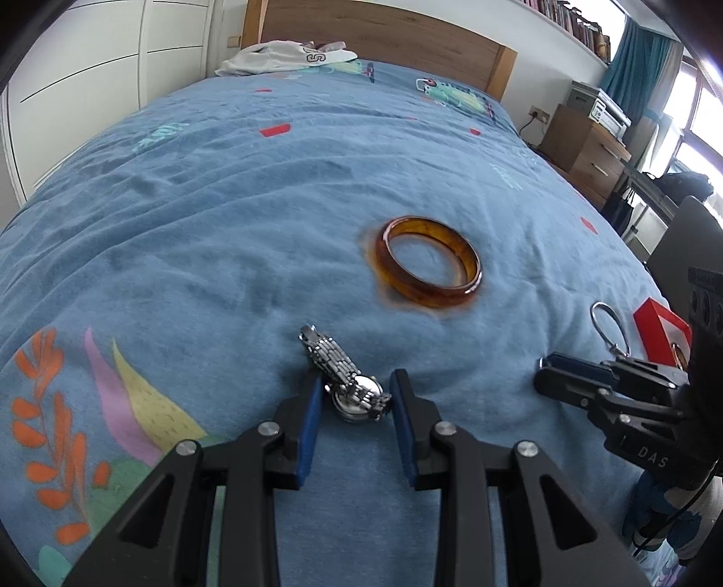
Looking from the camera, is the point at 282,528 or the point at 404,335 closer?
the point at 282,528

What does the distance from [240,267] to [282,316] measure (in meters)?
0.04

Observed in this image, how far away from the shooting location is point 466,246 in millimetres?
185

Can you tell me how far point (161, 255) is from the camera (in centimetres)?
13.7

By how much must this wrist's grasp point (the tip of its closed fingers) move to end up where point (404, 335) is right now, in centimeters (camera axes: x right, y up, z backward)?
(2.4, 1.9, -1.0)

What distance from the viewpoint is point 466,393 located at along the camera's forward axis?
12.8 centimetres

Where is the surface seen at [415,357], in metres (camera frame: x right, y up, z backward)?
(0.028, -0.027, -0.134)

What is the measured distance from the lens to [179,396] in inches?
3.85

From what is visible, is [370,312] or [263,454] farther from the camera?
[370,312]

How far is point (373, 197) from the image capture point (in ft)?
0.68

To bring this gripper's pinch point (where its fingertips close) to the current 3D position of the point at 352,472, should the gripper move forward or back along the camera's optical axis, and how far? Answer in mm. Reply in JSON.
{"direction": "back", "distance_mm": 33}

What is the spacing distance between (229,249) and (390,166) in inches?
7.16

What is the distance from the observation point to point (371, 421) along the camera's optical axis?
11.2 cm

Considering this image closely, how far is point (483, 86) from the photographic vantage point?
1122 mm

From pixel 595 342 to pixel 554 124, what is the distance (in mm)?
1979

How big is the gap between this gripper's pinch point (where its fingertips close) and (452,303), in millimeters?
73

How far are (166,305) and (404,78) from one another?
1271mm

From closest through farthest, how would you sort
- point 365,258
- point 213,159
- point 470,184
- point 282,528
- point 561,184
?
point 282,528 < point 365,258 < point 213,159 < point 470,184 < point 561,184

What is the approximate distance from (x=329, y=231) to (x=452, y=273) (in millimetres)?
84

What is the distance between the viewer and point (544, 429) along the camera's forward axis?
0.393ft

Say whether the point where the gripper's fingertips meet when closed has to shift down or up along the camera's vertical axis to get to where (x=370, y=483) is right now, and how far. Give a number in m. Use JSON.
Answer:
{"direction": "down", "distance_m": 0.038}

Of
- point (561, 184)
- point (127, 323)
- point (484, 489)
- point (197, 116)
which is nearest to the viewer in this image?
point (484, 489)

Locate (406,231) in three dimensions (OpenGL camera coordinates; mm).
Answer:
(34, 51, -189)

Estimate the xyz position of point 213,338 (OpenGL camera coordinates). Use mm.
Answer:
(-68, -16, -118)

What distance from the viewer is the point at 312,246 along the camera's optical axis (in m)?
0.16

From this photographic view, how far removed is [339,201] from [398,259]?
0.219ft

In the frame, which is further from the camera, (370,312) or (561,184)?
(561,184)
